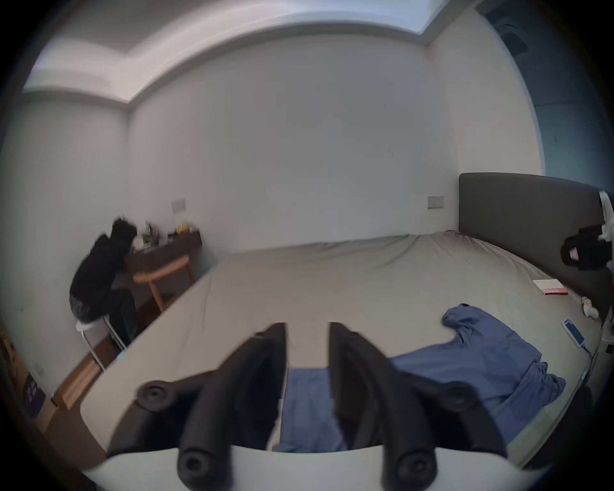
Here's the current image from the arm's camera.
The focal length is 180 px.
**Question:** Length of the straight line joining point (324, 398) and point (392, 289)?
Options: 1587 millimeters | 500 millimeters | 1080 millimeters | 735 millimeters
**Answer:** 500 millimeters

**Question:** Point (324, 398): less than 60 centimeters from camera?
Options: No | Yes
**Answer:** Yes

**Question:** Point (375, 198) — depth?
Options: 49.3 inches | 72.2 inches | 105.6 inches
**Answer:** 49.3 inches

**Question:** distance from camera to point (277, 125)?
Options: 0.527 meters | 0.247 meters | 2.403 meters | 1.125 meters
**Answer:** 1.125 meters

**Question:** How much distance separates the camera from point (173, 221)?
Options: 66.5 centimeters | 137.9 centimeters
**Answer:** 137.9 centimeters

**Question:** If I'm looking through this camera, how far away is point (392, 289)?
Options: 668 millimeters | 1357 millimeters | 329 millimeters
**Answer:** 668 millimeters

